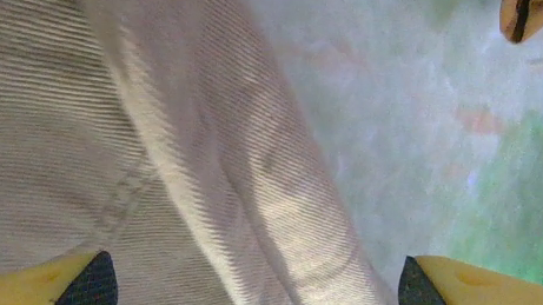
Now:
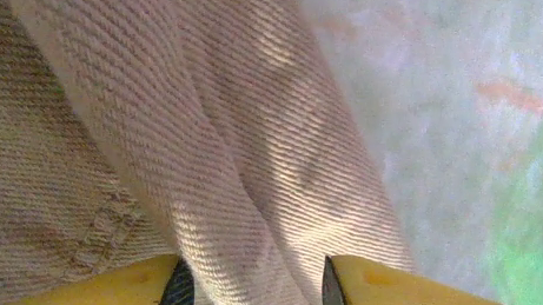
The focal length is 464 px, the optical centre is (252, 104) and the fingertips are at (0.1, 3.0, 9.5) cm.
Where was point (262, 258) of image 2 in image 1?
[239, 224]
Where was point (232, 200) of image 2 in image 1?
[215, 180]
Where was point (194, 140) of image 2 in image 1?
[191, 135]
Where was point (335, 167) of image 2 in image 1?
[288, 158]
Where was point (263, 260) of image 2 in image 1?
[240, 226]
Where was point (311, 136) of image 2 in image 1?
[270, 133]
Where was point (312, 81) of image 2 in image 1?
[270, 95]
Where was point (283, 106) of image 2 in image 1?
[249, 111]
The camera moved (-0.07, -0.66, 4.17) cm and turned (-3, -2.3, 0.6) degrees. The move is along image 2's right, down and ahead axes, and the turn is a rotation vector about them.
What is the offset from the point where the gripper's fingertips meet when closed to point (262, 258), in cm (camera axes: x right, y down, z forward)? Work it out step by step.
Same point in image 1: (239, 224)
Lens distortion: small
Corrected for the turn = (239, 224) rotated by (3, 2.3, -0.6) degrees = (259, 198)
Shift in y = 198 - 258 = -60 px
Pixels from centre = 198 - 104 = 94 px
Depth = (focal length × move down - pixels from centre × move ahead) / shift = (464 × (-0.66) - 94 × 4.17) / (-60) = (-306.24 - 391.98) / (-60) = -698.22 / (-60) = 11.6 cm
Right of the camera = (x - centre x) × depth / focal length = (262 - 252) × 11.6 / 464 = 0.2 cm
Down from the camera = (y - centre y) × depth / focal length = (258 - 104) × 11.6 / 464 = 3.8 cm
From the fingertips = (right, down, depth) - fingertips = (0.2, 3.8, 11.6) - (0.1, 3.0, 9.5) = (0.1, 0.8, 2.1) cm
If I closed now, would that point be between the fingertips? maybe
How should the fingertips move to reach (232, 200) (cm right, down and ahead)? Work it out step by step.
Same point in image 1: (215, 180)
Lens distortion: small
Corrected for the turn = (215, 180) rotated by (3, 2.3, -0.6) degrees = (235, 155)
Shift in y = 155 - 200 = -45 px
Pixels from centre = 155 - 104 = 51 px
Depth = (focal length × move down - pixels from centre × move ahead) / shift = (464 × (-0.66) - 51 × 4.17) / (-45) = (-306.24 - 212.67) / (-45) = -518.91 / (-45) = 11.5 cm
Right of the camera = (x - centre x) × depth / focal length = (232 - 252) × 11.5 / 464 = -0.5 cm
Down from the camera = (y - centre y) × depth / focal length = (200 - 104) × 11.5 / 464 = 2.4 cm
From the fingertips = (right, down, depth) - fingertips = (-0.5, 2.4, 11.5) - (0.1, 3.0, 9.5) = (-0.6, -0.6, 2.0) cm
If I closed now, would that point be between the fingertips? no
